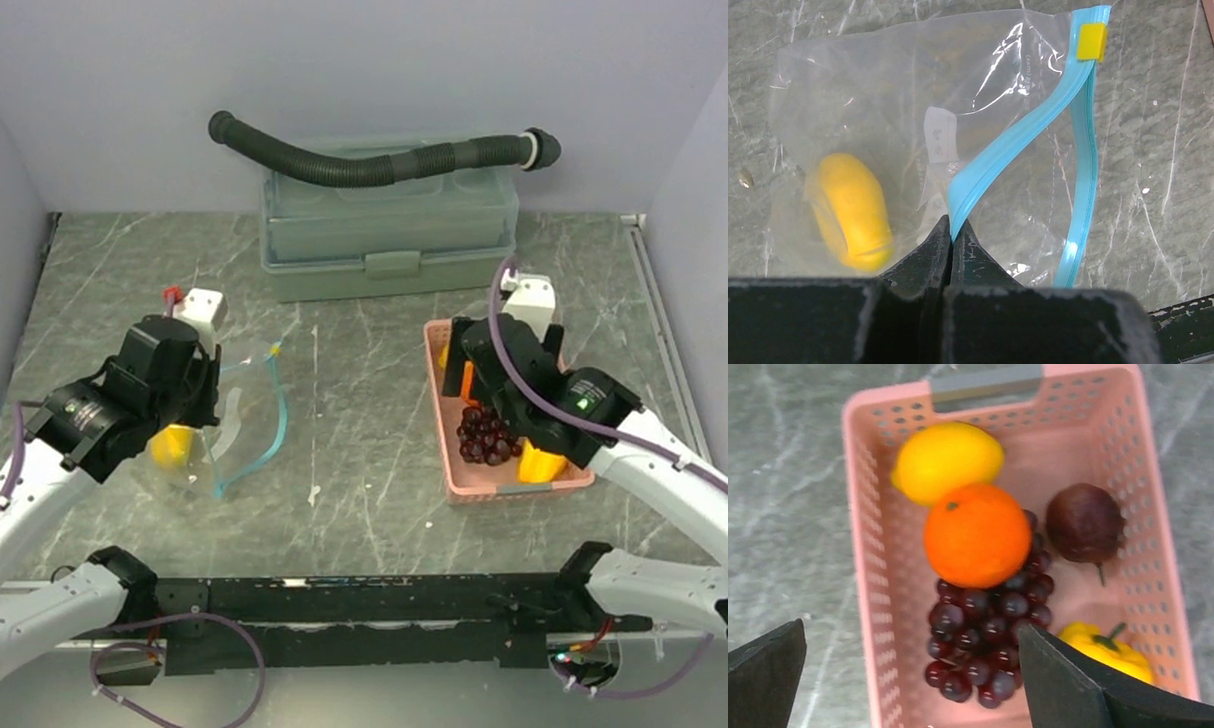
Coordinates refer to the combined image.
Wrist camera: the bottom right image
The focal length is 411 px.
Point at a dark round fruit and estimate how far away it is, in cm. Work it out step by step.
Pixel: (1086, 522)
Edges: (1046, 511), (1123, 536)
Size in the image = sqrt((1123 - 1046)^2 + (536 - 511)^2) = 81 px
Actual size: about 5.9 cm
Distance from the camera = focal length * actual size / size in the image = 411 * 5.9 / 81 = 29.9 cm
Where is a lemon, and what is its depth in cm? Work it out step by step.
Pixel: (947, 459)
Edges: (890, 481), (996, 440)
Size in the image = sqrt((996 - 890)^2 + (481 - 440)^2) = 114 px
Actual size: about 8.9 cm
Distance from the camera = focal length * actual size / size in the image = 411 * 8.9 / 114 = 32.1 cm
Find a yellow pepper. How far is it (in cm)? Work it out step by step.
Pixel: (1106, 648)
Edges: (1070, 624), (1147, 659)
Size in the image = sqrt((1147 - 1070)^2 + (659 - 624)^2) = 85 px
Actual size: about 6.2 cm
Distance from the camera = focal length * actual size / size in the image = 411 * 6.2 / 85 = 30.0 cm
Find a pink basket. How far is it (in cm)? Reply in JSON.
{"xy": [865, 583], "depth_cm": 27.9}
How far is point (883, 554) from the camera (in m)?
0.344
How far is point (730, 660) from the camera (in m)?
0.104
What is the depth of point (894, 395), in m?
0.290
